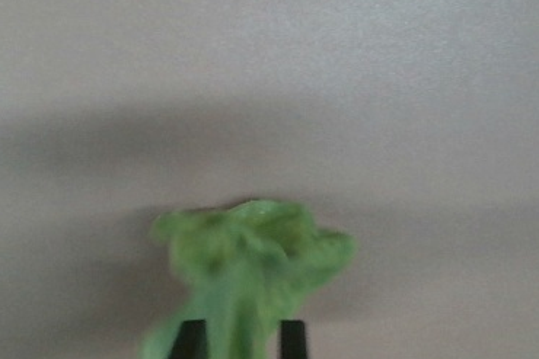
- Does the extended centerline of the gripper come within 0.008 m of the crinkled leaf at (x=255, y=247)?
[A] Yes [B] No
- B
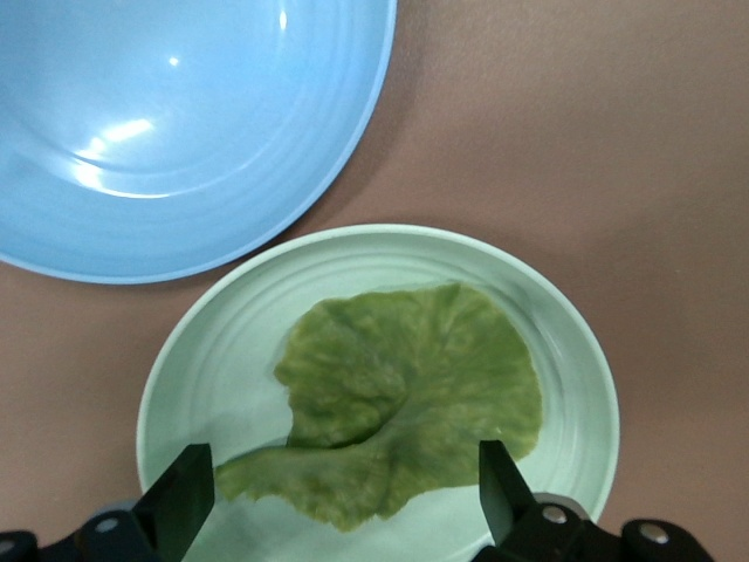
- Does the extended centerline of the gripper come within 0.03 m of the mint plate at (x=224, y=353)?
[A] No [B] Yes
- A
